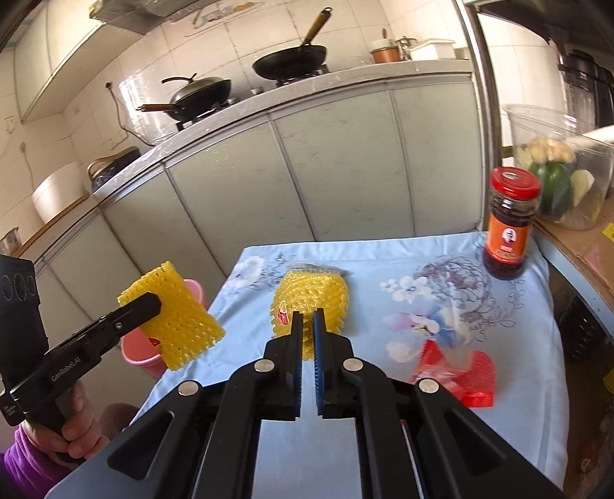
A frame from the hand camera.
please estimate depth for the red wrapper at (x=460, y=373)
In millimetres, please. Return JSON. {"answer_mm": 158}
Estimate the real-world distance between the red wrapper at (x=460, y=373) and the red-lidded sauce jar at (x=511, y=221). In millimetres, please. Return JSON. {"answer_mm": 171}
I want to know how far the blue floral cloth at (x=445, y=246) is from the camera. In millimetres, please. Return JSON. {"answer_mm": 322}
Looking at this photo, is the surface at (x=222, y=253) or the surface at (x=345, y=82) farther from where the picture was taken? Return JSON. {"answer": "surface at (x=222, y=253)"}
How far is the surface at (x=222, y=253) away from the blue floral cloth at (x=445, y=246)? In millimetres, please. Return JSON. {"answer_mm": 796}
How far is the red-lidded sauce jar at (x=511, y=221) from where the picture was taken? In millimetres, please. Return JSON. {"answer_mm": 201}
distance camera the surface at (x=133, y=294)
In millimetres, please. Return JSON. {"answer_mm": 153}
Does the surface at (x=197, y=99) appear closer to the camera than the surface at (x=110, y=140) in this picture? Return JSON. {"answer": true}
